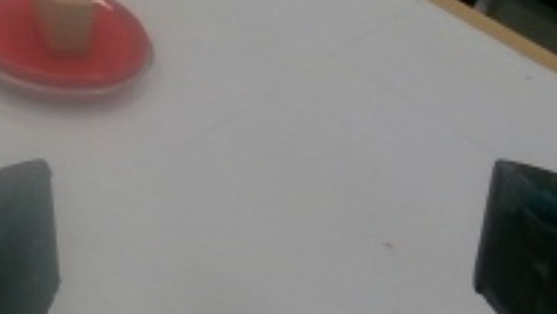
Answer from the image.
Camera distance of pixel column 83, row 301?
Answer: 171 mm.
Find the depth of pixel column 484, row 137.
Answer: 333 mm.
does pixel column 168, row 26 sit closer to the lens than pixel column 162, row 244 does
Return a boolean.
Answer: False
What is the depth value of pixel column 349, row 18?
Answer: 388 mm.
When you look at this photo, can you tell me which of the two, pixel column 52, row 125 or pixel column 549, row 134, is positioned farther away from the camera that took it?
Answer: Pixel column 549, row 134.
Between pixel column 83, row 301 and pixel column 168, row 26, how far is it?
Answer: 171 mm.
